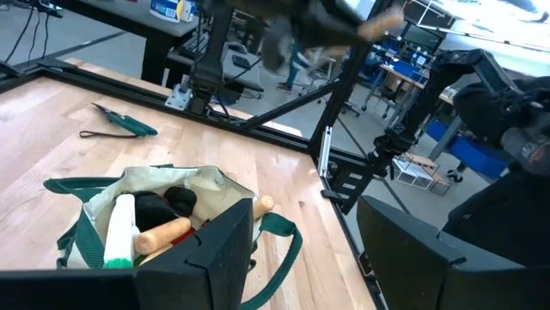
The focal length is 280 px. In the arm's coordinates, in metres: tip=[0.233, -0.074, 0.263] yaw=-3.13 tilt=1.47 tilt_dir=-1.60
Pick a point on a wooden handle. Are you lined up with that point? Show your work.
Wooden handle: at (159, 236)
Where the gripper would land if lowered vertically: below the picture
Offset right in the picture ≈ -0.063 m
Offset up in the picture ≈ 0.081 m
Picture right, in the arm's axes = (cos(yaw), sin(yaw)) = (cos(-3.13), sin(-3.13)) = (-1.000, -0.012)
Picture up, in the arm's axes = (-sin(yaw), cos(yaw)) = (0.012, -1.000)
Move = offset right × picture right + offset up × picture up = -0.063 × (-1.000, -0.012) + 0.081 × (0.012, -1.000) = (0.064, -0.080) m
New position = tip + move = (0.233, -0.074) + (0.064, -0.080) = (0.297, -0.154) m
Distance to move = √(0.064² + (-0.080)²) = 0.102 m
Lined up (within 0.02 m)? 0.102 ≥ 0.02, so no
